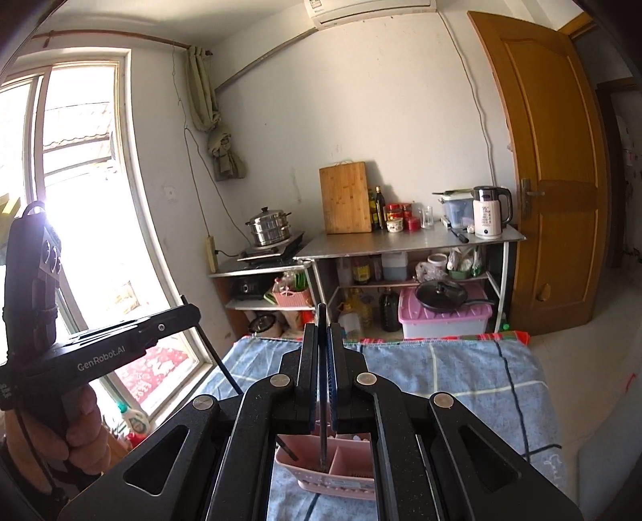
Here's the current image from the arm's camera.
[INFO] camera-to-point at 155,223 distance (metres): 1.18
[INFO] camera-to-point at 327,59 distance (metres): 1.20
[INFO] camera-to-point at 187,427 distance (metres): 0.05
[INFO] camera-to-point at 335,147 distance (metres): 1.46
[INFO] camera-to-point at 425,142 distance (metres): 1.26
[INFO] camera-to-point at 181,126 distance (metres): 1.25
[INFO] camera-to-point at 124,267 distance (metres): 2.74
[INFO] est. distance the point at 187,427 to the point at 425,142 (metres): 1.60
